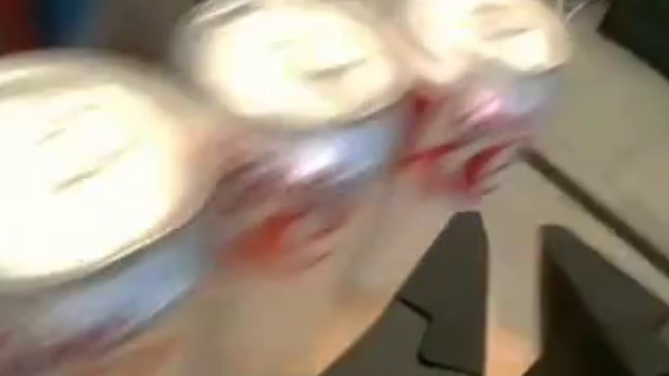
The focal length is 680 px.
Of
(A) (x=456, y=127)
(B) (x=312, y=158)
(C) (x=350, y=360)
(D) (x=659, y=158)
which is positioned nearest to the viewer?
(C) (x=350, y=360)

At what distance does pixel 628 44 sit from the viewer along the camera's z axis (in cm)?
234.9

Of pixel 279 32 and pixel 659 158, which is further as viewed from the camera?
pixel 659 158

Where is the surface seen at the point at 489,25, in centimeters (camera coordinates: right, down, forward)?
(4.4, -4.6, 18.6)

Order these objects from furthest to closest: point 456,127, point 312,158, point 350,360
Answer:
point 456,127 > point 312,158 > point 350,360

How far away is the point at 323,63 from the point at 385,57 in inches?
0.66

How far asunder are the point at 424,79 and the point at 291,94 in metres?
0.036

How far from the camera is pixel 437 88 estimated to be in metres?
0.172

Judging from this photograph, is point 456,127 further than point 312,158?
Yes

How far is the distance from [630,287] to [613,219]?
1.778 meters

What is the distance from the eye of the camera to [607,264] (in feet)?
0.273

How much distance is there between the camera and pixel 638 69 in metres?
2.244

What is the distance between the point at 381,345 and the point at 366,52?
0.116 meters

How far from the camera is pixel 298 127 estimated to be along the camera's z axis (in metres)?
0.154

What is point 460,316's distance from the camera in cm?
7.2

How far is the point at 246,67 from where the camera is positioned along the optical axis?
0.164 m

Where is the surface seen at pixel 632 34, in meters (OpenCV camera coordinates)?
(1.106, -0.571, 2.325)

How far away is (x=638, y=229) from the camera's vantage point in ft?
5.574

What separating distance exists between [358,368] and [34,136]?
3.55 inches

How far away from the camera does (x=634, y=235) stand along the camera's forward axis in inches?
66.11

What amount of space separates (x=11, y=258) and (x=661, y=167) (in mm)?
2065

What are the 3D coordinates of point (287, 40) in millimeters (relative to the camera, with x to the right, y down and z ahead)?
(-11, -37, 170)
